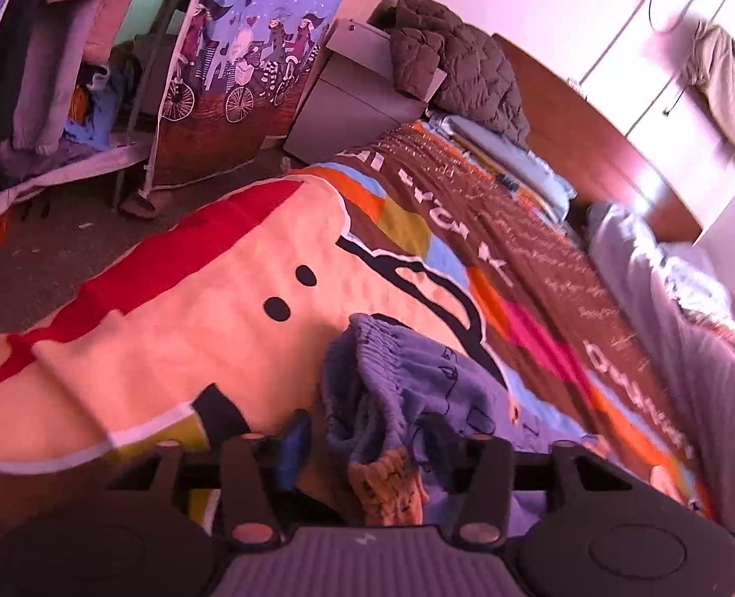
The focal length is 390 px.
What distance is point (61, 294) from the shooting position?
57.3cm

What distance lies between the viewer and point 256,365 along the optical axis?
0.514 ft

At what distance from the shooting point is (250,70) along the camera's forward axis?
74.0 cm

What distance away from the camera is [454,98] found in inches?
47.72

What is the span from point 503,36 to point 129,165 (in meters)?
1.714

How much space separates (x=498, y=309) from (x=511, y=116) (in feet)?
4.630

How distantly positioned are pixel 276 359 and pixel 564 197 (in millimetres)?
1597

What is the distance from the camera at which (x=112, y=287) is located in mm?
141

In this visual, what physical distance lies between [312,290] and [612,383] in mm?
506

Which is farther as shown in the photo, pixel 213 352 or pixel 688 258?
pixel 688 258

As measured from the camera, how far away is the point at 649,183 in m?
1.539

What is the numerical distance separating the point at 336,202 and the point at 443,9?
4.894 ft

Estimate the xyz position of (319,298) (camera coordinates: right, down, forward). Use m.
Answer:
(-0.026, 0.000, 0.212)

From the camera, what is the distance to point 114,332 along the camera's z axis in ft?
0.389

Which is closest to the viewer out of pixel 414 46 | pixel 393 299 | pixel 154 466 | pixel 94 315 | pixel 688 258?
pixel 154 466

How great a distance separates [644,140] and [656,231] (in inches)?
19.41

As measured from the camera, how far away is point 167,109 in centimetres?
63.6

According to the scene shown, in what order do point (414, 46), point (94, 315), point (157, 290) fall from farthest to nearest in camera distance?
1. point (414, 46)
2. point (157, 290)
3. point (94, 315)

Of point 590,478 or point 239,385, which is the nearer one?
point 590,478

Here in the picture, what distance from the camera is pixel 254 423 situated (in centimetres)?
13.8

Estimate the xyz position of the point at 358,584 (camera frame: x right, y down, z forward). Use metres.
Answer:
(-0.001, 0.042, 0.046)

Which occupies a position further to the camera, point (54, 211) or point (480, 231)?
point (54, 211)

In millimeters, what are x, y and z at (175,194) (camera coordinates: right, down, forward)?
(-503, -282, 904)
